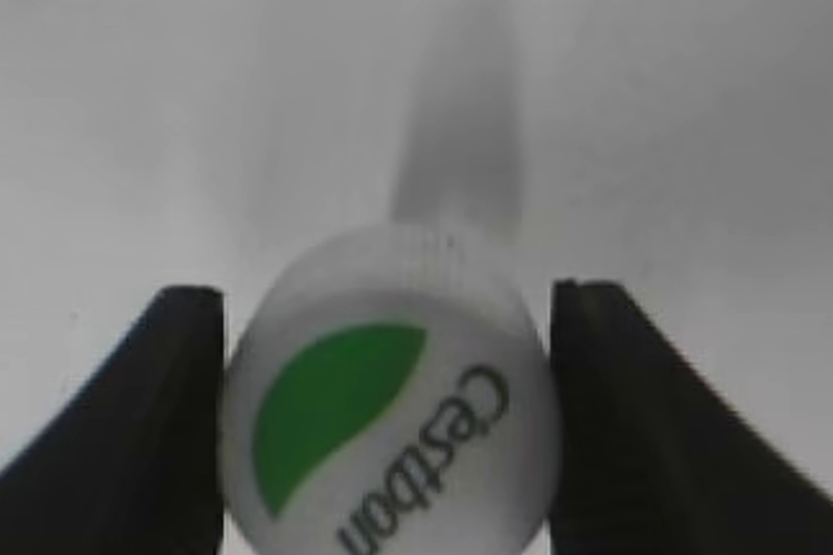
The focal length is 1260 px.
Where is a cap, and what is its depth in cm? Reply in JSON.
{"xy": [386, 448], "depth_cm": 10.8}
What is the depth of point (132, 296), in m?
0.14
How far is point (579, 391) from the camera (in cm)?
10.4
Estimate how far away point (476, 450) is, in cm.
10.8
